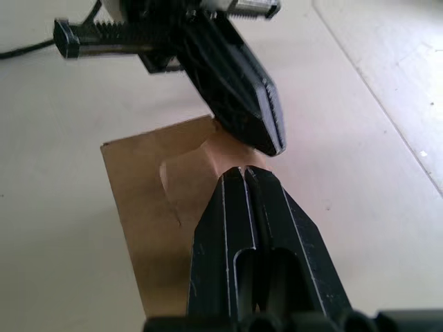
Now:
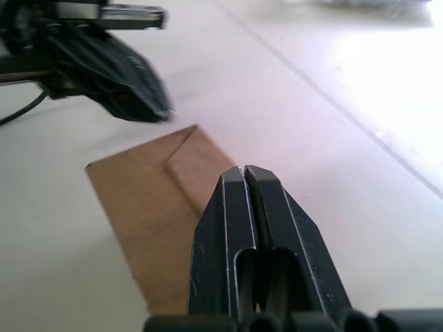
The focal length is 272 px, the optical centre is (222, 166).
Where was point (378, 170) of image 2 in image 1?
[416, 196]
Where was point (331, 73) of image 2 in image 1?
[389, 69]
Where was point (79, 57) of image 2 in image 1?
moved
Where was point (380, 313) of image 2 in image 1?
on the gripper
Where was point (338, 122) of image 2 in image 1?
[384, 130]
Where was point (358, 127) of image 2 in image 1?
[404, 141]
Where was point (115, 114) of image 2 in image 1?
moved
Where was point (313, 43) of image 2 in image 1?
[376, 27]
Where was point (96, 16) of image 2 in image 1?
moved
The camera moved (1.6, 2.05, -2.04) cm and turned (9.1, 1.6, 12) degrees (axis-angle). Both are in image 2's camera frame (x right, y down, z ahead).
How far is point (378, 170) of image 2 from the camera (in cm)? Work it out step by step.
Same point in image 1: (416, 196)
Lens distortion: small
Corrected for the turn = (416, 196) rotated by (-9.1, -1.6, -12) degrees = (415, 199)
Shift in x = 415 - 378 = 37 px
Pixels from centre = 415 - 222 = 193 px
Depth = (focal length · move right - pixels from centre · move ahead) / shift = (272 · 1.6 - 193 · (-2.04)) / 37 = (435.2 - (-393.72)) / 37 = 828.92 / 37 = 22.4 cm
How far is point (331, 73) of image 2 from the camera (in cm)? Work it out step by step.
Same point in image 1: (389, 69)
Lens distortion: small
Corrected for the turn = (389, 69) rotated by (-9.1, -1.6, -12) degrees = (353, 87)
Shift in x = 353 - 331 = 22 px
Pixels from centre = 353 - 222 = 131 px
Depth = (focal length · move right - pixels from centre · move ahead) / shift = (272 · 1.6 - 131 · (-2.04)) / 22 = (435.2 - (-267.24)) / 22 = 702.44 / 22 = 31.9 cm
